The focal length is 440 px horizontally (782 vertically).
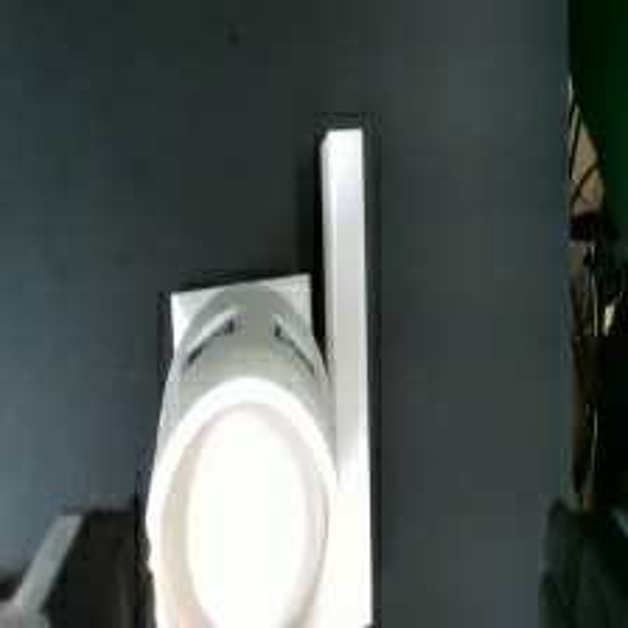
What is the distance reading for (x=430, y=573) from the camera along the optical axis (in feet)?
1.02

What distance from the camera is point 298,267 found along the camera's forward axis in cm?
29.2

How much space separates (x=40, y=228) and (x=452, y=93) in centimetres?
26.8

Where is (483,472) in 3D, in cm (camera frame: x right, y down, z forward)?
(11.8, 6.6, 31.7)

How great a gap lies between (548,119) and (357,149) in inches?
6.01

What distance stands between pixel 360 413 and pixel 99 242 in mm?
170

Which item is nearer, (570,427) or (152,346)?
(152,346)

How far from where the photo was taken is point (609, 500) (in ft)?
3.46

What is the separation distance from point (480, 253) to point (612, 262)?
0.65m

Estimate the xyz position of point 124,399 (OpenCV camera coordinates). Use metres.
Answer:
(-0.121, 0.032, 0.277)

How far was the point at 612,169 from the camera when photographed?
25.92 inches

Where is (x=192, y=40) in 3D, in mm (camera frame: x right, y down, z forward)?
(-79, -94, 277)

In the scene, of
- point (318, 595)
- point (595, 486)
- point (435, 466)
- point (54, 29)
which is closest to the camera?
point (318, 595)

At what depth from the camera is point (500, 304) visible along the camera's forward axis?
31.6 centimetres

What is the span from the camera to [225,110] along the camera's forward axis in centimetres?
28.2

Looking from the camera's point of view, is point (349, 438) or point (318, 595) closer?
point (318, 595)

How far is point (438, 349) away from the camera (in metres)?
0.31

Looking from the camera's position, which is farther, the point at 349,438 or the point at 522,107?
the point at 522,107

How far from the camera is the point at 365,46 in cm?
29.5

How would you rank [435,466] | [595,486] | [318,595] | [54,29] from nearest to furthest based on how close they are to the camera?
1. [318,595]
2. [54,29]
3. [435,466]
4. [595,486]

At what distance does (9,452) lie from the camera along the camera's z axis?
0.27 m

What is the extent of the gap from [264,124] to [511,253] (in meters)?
0.18

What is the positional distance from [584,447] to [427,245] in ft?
3.07
